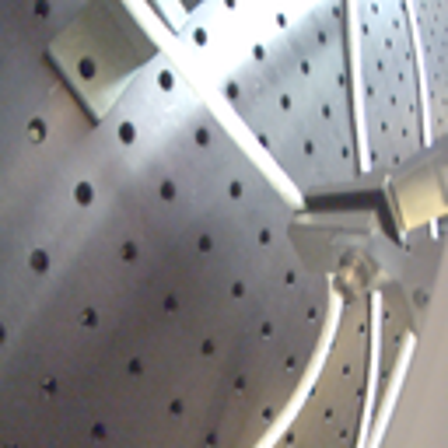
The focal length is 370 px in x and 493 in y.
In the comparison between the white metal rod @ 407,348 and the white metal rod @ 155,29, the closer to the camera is the white metal rod @ 155,29.
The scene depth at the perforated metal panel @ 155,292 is 0.148 m.
